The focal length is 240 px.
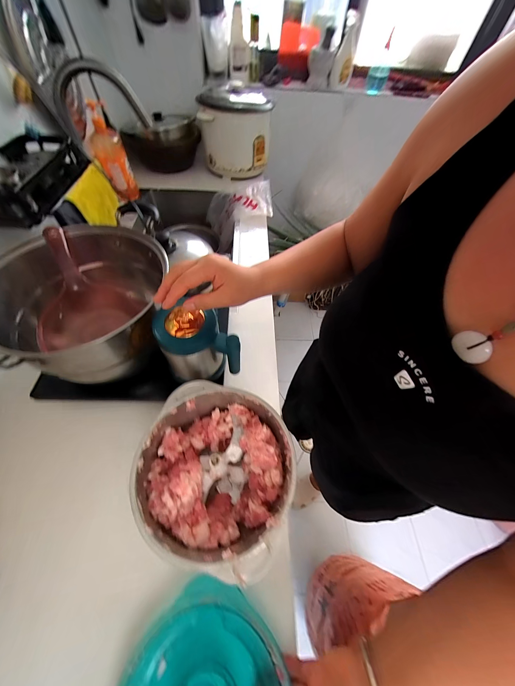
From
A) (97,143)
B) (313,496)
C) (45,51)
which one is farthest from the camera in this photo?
(313,496)

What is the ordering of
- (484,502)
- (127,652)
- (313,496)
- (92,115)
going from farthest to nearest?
1. (313,496)
2. (92,115)
3. (127,652)
4. (484,502)

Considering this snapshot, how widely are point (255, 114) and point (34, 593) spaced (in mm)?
1449

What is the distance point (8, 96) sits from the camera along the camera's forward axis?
0.519 metres

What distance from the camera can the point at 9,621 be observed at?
343 millimetres

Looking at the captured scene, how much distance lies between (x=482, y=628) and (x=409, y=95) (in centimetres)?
190.5

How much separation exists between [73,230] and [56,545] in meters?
0.571

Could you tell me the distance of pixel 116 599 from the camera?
1.405 ft

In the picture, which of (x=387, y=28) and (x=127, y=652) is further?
(x=387, y=28)

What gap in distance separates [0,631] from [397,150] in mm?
2050

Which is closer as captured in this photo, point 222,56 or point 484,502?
point 484,502

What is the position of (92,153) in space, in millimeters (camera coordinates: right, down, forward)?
(-574, -658, 823)

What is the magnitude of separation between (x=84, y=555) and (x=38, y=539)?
82mm

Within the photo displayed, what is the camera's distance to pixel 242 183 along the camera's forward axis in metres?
1.048

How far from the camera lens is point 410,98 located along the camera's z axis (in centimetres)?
120.3

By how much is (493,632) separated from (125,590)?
0.551m

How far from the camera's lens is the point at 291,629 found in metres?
0.333

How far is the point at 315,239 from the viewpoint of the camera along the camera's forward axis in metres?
0.386

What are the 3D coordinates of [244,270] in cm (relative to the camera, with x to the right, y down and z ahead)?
(-1.9, -10.0, 32.7)

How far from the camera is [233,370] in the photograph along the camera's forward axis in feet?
1.438

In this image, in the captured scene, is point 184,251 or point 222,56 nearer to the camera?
point 184,251

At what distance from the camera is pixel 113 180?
0.848m

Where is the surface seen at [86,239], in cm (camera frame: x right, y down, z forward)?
(-33.4, -20.3, 46.2)
